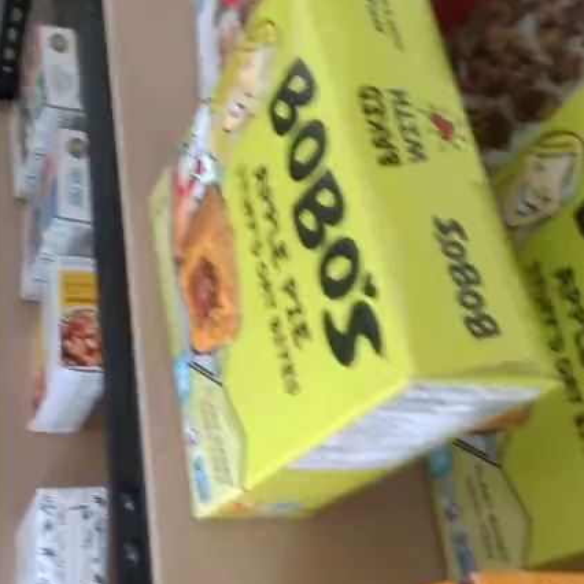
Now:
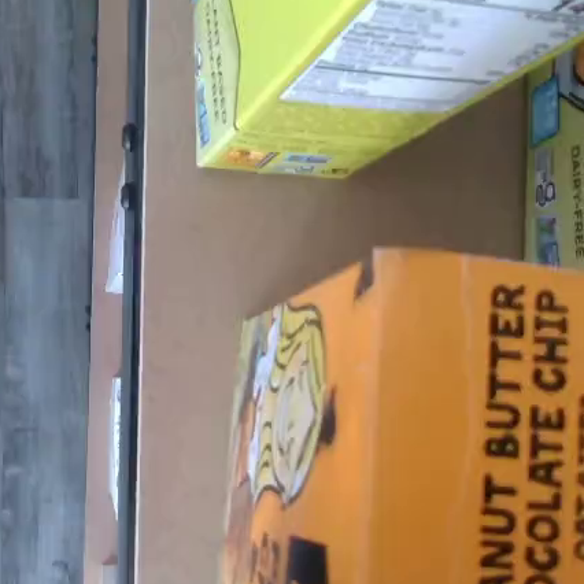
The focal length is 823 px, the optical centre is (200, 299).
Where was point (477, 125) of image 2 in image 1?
hidden
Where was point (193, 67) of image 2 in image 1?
[185, 441]
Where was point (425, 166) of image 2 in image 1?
[362, 500]
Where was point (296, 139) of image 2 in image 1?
[285, 493]
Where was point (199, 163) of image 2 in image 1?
[197, 515]
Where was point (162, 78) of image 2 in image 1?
[161, 452]
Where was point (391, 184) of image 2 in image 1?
[341, 517]
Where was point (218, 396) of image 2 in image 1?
out of view
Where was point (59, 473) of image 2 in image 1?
out of view
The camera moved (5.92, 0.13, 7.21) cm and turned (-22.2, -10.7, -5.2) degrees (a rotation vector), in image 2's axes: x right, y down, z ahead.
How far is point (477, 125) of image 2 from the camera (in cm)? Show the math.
In image 1: hidden, so can't triangulate
Depth: about 27.2 cm
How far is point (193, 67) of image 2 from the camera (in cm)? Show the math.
In image 1: (185, 441)
Lens distortion: small
With the camera's turn undone = (185, 441) rotated by (22.2, 10.7, 5.2) degrees = (344, 122)
Shift in x = 344 - 193 = 151 px
Pixels from centre = 344 - 200 = 144 px
Depth = (focal length * move right - pixels from centre * move ahead) / shift = (823 * 5.92 - 144 * 7.21) / 151 = (4872.16 - 1038.24) / 151 = 3833.92 / 151 = 25.4 cm
